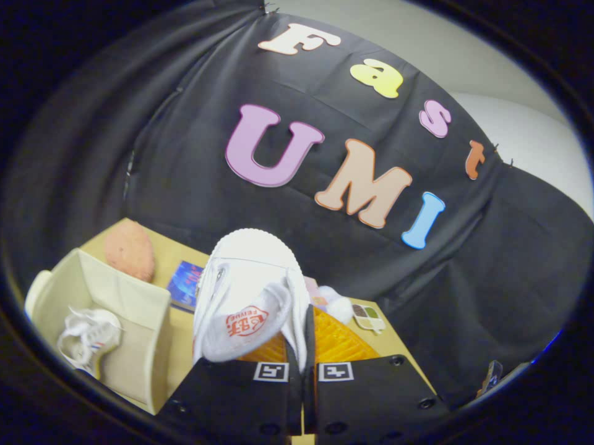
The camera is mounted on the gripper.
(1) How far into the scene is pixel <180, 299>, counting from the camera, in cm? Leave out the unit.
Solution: 37.6
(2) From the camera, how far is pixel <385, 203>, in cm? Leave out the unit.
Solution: 80.2
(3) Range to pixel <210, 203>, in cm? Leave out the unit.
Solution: 69.8
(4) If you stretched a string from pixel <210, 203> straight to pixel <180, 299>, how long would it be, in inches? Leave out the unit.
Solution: 16.9
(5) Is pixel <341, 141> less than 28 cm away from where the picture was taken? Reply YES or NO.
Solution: NO
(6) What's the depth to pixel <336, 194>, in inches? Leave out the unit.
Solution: 29.8
